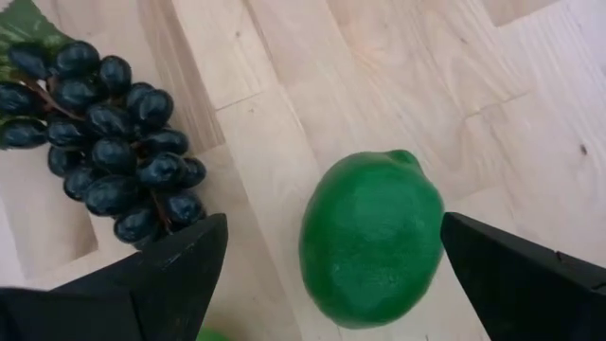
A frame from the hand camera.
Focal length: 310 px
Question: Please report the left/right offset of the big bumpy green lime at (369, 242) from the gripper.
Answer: 1.6 centimetres right

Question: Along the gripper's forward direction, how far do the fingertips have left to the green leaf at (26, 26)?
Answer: 7.0 centimetres

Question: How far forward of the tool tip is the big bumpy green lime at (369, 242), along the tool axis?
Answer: 0.8 centimetres

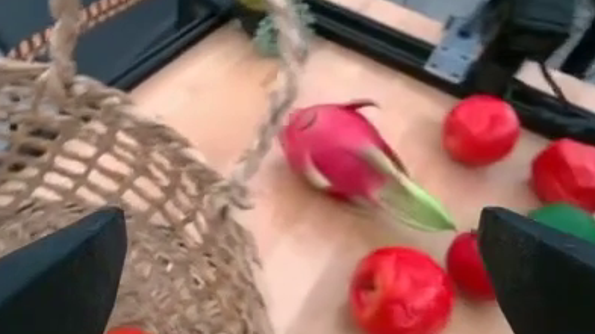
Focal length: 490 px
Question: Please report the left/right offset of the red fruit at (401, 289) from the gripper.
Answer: 10.0 centimetres right

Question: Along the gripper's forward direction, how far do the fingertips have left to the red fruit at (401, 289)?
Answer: 21.8 centimetres

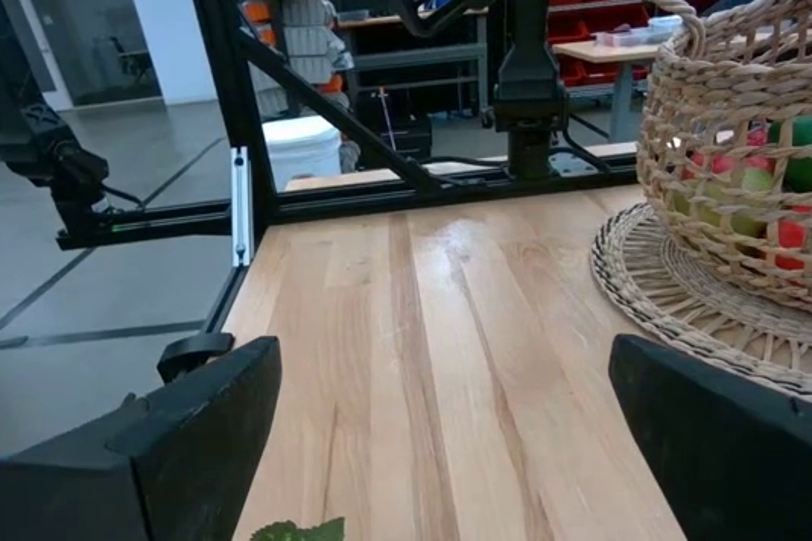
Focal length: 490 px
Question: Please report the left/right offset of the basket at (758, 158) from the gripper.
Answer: 22.1 centimetres right

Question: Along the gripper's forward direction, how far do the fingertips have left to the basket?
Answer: 22.2 centimetres

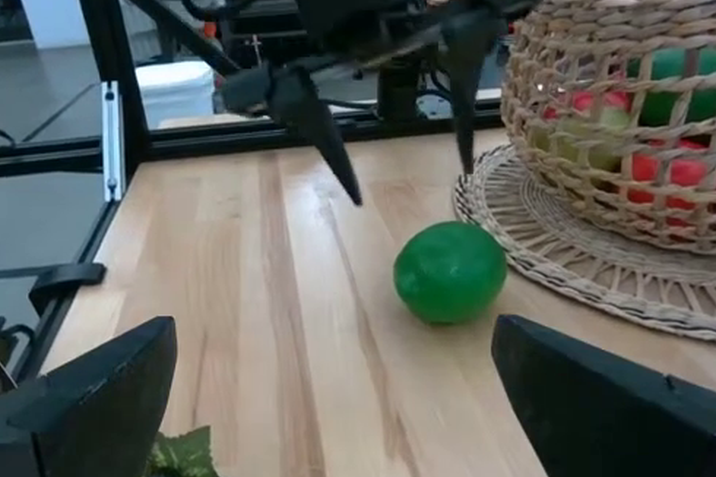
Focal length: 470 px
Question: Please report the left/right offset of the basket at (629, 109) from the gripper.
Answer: 21.3 centimetres right

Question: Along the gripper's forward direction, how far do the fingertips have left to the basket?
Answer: 22.5 centimetres

